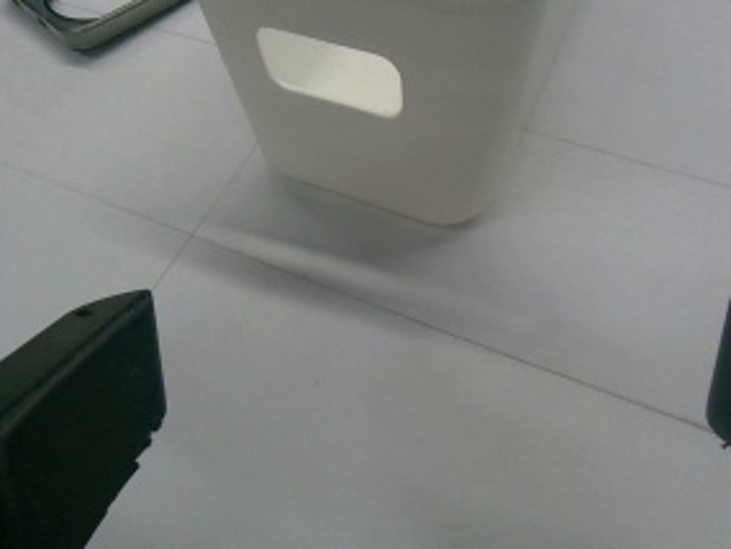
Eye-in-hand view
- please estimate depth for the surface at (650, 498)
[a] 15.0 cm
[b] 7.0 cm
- a
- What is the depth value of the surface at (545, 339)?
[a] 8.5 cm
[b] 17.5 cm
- b
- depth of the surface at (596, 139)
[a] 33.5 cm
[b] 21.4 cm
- b
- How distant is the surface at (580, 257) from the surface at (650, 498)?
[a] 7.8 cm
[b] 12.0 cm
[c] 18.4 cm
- a
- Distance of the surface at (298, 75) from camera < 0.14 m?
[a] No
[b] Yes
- a
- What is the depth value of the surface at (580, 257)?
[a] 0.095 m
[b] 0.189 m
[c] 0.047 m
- b
